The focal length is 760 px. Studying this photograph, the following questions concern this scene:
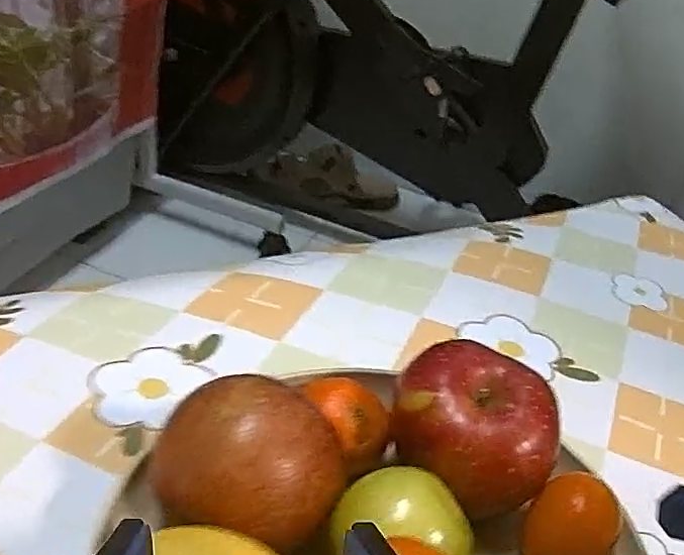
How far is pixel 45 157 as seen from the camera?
3.415 feet

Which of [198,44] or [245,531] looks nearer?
[245,531]

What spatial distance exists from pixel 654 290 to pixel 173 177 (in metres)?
1.066

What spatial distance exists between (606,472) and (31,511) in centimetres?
24.5

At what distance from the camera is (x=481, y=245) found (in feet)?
1.570

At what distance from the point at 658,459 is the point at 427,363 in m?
0.143

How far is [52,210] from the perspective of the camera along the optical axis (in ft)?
3.646

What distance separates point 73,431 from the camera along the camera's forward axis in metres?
0.299

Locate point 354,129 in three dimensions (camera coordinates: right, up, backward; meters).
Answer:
(0.024, 0.253, -1.281)

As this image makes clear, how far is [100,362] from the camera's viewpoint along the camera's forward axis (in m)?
0.338

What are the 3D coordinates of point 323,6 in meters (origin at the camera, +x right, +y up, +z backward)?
(-0.021, 0.459, -1.224)

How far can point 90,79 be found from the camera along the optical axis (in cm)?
107.3

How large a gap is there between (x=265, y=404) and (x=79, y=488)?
96 mm

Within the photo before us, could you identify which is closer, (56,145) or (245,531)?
(245,531)

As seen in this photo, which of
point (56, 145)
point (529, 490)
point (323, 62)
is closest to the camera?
point (529, 490)

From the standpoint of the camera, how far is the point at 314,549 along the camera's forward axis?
0.791ft

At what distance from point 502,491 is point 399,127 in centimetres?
103.5

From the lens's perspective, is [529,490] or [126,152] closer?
[529,490]

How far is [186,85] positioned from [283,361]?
1052 millimetres

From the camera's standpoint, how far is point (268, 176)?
1.412m

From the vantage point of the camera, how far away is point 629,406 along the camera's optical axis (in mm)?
359

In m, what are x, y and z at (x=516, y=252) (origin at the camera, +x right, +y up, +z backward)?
(0.112, 0.017, -0.474)

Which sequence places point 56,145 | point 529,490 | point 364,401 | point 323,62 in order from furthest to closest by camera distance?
point 323,62
point 56,145
point 364,401
point 529,490
